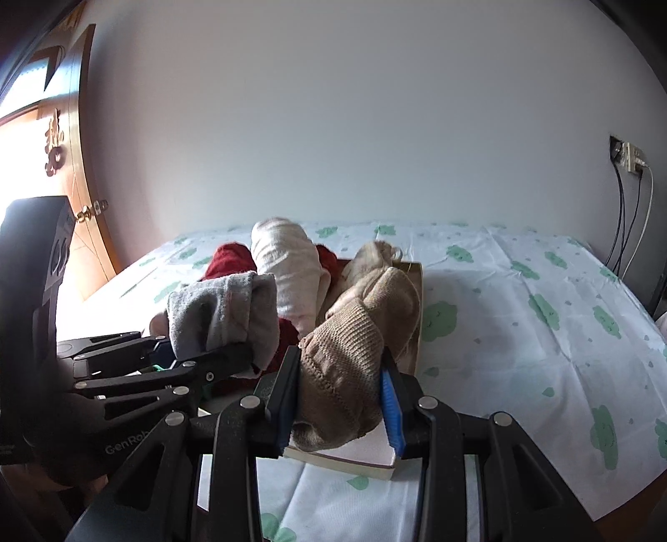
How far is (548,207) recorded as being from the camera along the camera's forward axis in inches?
16.85

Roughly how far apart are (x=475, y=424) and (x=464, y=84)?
23.01 inches

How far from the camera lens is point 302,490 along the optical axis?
0.129 m

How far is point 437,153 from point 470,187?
105 mm

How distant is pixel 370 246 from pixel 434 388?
0.559ft

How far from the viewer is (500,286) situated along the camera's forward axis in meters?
0.299

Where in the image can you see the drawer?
(417, 316)

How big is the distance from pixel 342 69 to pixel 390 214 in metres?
0.353

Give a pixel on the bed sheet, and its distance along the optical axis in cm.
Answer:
(520, 316), 24.3 cm

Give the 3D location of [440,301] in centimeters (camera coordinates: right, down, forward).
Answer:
(12.5, 1.7, 29.2)

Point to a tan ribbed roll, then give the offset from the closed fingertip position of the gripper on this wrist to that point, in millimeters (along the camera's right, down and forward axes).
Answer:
(345, 358), offset (2, -9, -33)

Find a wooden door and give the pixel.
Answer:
(79, 175)

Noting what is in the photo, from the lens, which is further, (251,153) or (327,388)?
(251,153)

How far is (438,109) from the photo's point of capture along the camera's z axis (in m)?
0.401

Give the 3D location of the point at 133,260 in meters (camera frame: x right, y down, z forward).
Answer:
(-0.899, -0.119, 0.863)

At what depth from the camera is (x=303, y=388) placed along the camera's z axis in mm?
92

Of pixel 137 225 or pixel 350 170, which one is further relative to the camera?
pixel 137 225

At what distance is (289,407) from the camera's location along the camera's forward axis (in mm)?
79

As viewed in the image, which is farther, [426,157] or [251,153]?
[251,153]

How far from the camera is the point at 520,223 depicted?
1.551 ft

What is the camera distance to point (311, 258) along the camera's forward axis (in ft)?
0.878
